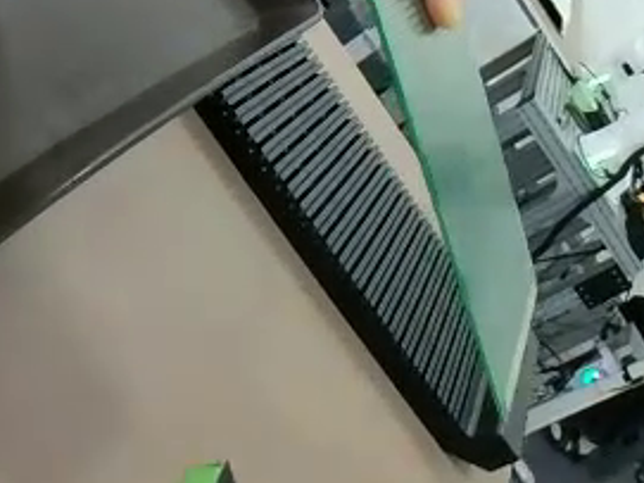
Who's closer to the camera, the point at (x=616, y=186) or the point at (x=74, y=220)? That's the point at (x=74, y=220).
Estimate the distance that separates the point at (x=592, y=262) and the point at (x=616, y=186). A rough figure will do. Best guess: 0.2 m.
Range to the point at (x=592, y=262)? A rough figure will do. That's 2.4 m.
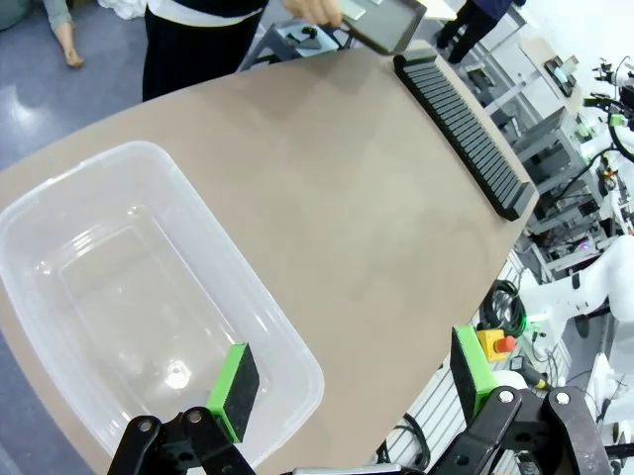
Who's closer to the camera, the point at (x=608, y=181) or the point at (x=263, y=223)? That's the point at (x=263, y=223).
Estimate the distance that separates the point at (x=608, y=181) and the point at (x=358, y=357). A rough figure will do. Best guess: 2.6 m.
Range to the point at (x=358, y=357)? A rough figure will do. That's 0.5 m.
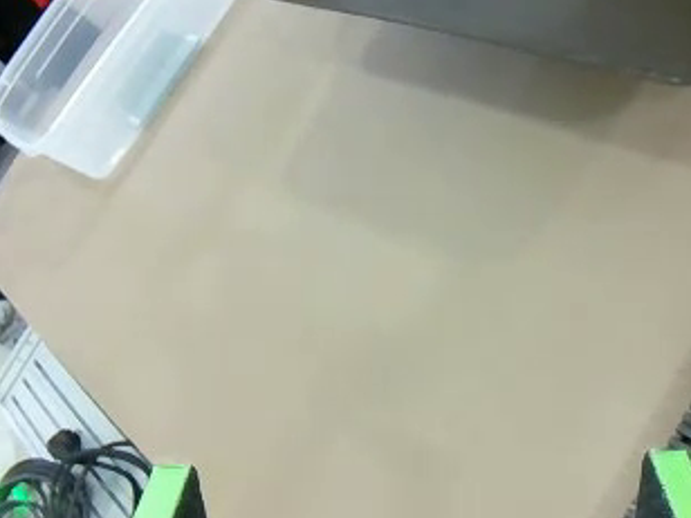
Who's closer to the camera, the point at (x=7, y=503) or the point at (x=485, y=496)? That's the point at (x=485, y=496).
Estimate the distance that separates the point at (x=209, y=395) and the point at (x=678, y=341). A rough figure will do. Best guess: 0.4 m.
Range to the point at (x=308, y=160)? A rough figure will do. That's 0.7 m.
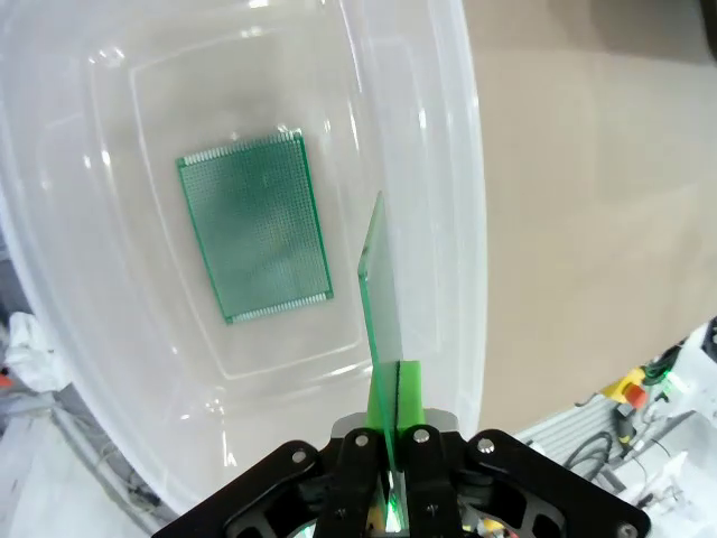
Who's closer to the camera, the point at (x=208, y=216) or the box @ (x=459, y=214)? That's the box @ (x=459, y=214).
Estimate the distance that separates the point at (x=56, y=330) and the box @ (x=459, y=214). A rough figure will do. Best guess: 0.2 m.
Range to the point at (x=353, y=263)? A rough figure will do. That's 0.3 m.
